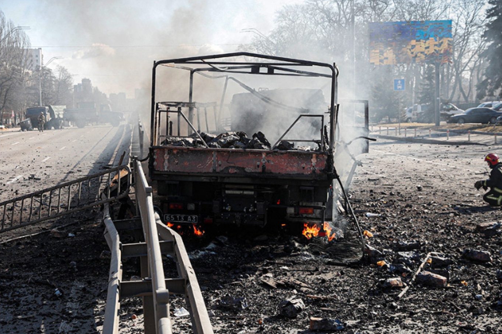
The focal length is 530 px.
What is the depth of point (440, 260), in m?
5.895
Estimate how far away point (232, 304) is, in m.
4.676
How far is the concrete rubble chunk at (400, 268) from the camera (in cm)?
562.1
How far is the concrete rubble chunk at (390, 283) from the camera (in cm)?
511.3
